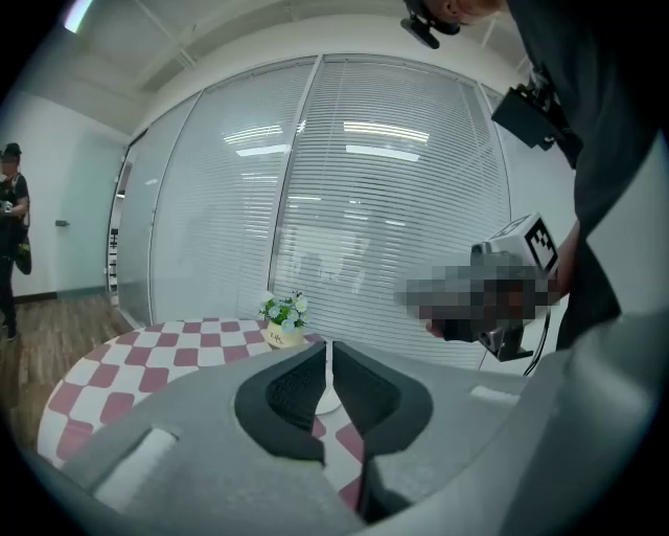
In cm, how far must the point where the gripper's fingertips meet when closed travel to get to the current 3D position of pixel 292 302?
39.8

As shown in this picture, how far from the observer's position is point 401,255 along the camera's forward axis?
0.595 m

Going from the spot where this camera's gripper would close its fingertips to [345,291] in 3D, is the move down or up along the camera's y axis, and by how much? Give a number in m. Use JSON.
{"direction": "down", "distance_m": 0.051}

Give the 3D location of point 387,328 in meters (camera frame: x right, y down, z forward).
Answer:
(0.230, 0.259, 0.612)

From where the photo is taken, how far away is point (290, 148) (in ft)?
2.011

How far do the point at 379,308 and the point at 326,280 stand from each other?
247 millimetres

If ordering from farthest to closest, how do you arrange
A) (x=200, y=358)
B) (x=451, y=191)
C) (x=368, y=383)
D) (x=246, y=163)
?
(x=246, y=163) > (x=451, y=191) > (x=200, y=358) > (x=368, y=383)

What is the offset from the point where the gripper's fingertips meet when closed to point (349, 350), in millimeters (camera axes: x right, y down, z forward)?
(3, -2, -21)

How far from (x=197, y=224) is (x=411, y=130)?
120.5 centimetres

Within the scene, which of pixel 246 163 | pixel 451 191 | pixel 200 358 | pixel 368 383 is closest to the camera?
pixel 368 383

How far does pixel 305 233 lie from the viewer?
2.140ft

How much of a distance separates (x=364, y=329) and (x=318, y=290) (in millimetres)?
253

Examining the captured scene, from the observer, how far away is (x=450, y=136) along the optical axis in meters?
0.529

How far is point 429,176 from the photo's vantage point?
0.561 meters

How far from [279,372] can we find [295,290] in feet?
2.040

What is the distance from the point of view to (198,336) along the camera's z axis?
40.3 cm

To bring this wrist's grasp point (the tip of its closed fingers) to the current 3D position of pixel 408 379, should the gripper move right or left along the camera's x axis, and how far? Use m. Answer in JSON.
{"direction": "right", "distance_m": 0.025}

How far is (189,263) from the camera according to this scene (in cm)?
73.0

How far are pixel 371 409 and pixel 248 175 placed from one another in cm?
89.3

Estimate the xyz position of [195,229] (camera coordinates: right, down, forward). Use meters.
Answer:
(-0.761, -0.203, 0.714)

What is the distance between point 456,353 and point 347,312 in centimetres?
55.0

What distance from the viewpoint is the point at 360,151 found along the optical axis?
0.600 meters

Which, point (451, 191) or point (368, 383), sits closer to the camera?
point (368, 383)

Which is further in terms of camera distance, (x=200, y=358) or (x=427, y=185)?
(x=427, y=185)

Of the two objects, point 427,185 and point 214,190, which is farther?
point 214,190

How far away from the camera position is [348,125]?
1.967ft

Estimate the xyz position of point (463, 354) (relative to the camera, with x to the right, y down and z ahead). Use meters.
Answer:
(0.612, 0.411, 0.551)
